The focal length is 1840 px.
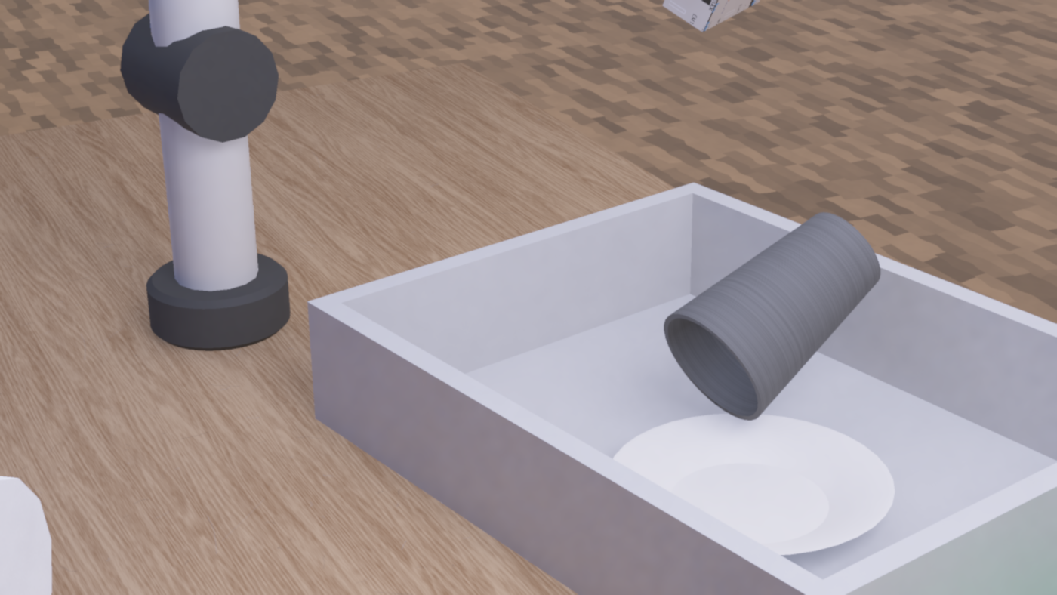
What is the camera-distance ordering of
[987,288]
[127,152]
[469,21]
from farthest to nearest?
1. [469,21]
2. [987,288]
3. [127,152]

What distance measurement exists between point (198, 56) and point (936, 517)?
49.8 cm

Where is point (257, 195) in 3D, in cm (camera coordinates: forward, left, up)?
(141.5, 20.9, 7.8)

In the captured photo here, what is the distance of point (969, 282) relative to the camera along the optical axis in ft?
10.563

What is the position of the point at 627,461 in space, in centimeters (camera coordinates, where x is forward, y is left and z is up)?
(98.7, -5.3, -8.8)

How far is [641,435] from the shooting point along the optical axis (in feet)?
3.315

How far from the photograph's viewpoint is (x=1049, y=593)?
87.3cm

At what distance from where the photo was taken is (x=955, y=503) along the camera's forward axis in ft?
3.196

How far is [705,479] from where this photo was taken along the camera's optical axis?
0.993 metres

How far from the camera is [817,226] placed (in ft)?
3.367

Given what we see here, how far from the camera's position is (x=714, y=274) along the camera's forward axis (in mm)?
1203

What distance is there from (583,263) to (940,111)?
3.085 metres

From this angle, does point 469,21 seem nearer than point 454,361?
No

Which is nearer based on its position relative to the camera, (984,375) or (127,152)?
(984,375)

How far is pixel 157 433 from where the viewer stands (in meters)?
1.063

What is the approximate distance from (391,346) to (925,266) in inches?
95.53

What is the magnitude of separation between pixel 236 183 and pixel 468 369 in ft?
0.610

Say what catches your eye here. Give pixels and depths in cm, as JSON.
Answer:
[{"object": "plate", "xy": [768, 477], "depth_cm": 99.3}]
